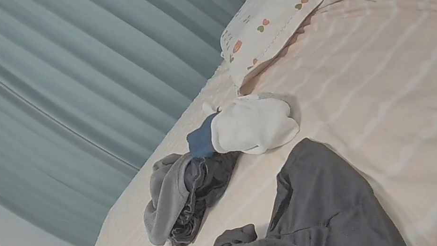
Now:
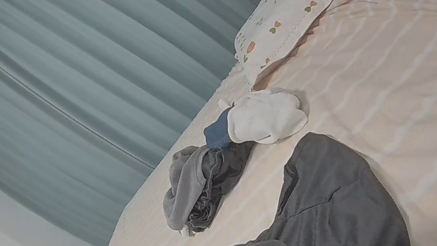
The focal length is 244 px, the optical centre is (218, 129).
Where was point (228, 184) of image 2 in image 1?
[213, 196]
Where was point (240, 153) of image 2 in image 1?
[225, 163]
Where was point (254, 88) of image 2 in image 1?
[240, 91]
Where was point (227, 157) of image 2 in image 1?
[211, 168]
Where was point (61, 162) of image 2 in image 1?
[44, 164]
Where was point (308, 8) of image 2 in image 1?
[298, 6]
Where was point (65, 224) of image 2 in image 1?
[50, 226]
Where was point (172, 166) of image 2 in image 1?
[153, 177]
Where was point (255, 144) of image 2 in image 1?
[242, 154]
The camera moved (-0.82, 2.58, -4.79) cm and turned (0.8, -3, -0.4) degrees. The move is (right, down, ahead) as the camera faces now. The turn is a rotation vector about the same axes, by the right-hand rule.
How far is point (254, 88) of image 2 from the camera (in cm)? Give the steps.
In image 1: (240, 91)
Lens distortion: small
With the camera's turn undone = (240, 91) rotated by (-0.8, 3, 0.4) degrees = (253, 94)
Shift in y = 94 - 88 = 6 px, too small to triangulate
Estimated depth ≈ 79.1 cm
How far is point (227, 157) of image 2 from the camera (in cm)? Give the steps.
In image 1: (211, 168)
Lens distortion: small
With the camera's turn undone = (211, 168) rotated by (-0.8, 3, 0.4) degrees = (223, 171)
Shift in y = 171 - 157 = 14 px
Pixels from centre = 171 - 129 = 42 px
Depth = (focal length * move down - pixels from centre * move ahead) / shift = (244 * 2.58 - 42 * (-4.79)) / 14 = (629.52 - (-201.18)) / 14 = 830.7 / 14 = 59.3 cm
